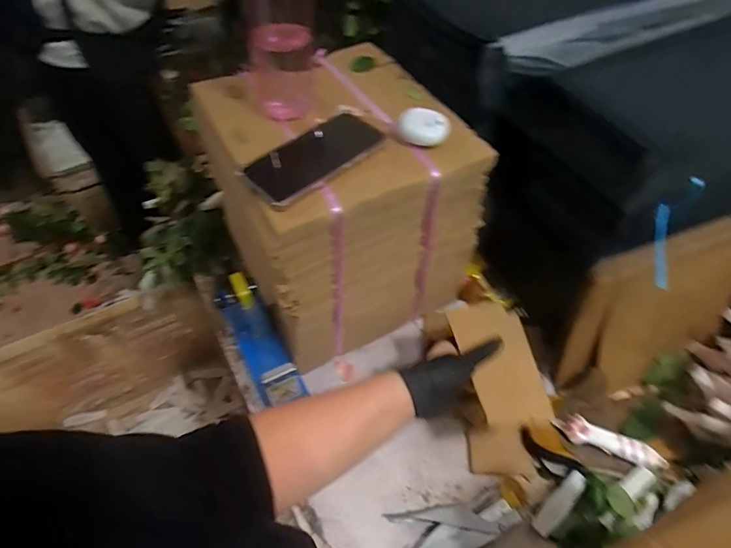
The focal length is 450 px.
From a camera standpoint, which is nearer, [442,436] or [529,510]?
[529,510]

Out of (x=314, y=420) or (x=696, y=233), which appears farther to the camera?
(x=696, y=233)

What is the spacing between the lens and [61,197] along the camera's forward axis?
2166mm

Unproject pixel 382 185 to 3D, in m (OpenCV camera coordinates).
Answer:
(0.019, -0.099, 0.508)

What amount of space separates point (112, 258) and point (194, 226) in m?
1.514

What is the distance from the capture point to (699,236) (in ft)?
1.827

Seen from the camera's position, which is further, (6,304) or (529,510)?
(6,304)

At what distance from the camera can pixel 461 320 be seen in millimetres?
541

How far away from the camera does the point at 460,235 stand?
0.615 metres

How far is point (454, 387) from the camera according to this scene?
475 millimetres

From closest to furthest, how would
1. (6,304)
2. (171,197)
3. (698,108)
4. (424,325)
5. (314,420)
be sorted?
(314,420), (698,108), (424,325), (171,197), (6,304)

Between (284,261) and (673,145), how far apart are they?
0.464 m

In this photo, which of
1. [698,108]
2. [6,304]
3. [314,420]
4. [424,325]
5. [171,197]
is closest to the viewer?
[314,420]

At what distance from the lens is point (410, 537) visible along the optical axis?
54.3 centimetres

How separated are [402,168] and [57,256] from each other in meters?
2.100

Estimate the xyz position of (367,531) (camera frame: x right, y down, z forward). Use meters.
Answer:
(0.003, 0.312, 0.550)

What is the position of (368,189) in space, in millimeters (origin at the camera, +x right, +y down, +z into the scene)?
(3, -93, 499)

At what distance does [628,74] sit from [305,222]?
1.375 feet

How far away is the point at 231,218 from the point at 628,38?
0.699 m

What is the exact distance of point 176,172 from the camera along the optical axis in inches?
36.99

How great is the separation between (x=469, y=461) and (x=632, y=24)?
24.39 inches

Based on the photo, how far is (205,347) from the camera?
3.863 ft

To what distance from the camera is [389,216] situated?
52.4cm
